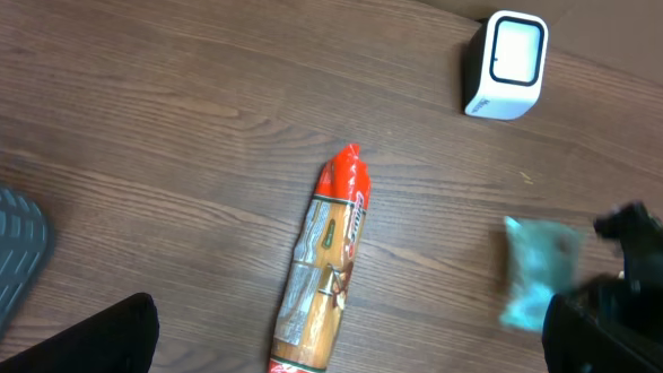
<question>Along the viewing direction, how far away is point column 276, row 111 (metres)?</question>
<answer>Maybe 0.479 m.</answer>
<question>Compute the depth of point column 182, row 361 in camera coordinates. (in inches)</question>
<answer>I'd estimate 15.8 in.</answer>
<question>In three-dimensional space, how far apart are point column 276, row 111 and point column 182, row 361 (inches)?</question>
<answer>Approximately 12.2 in.</answer>
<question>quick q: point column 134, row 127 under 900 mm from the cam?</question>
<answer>yep</answer>
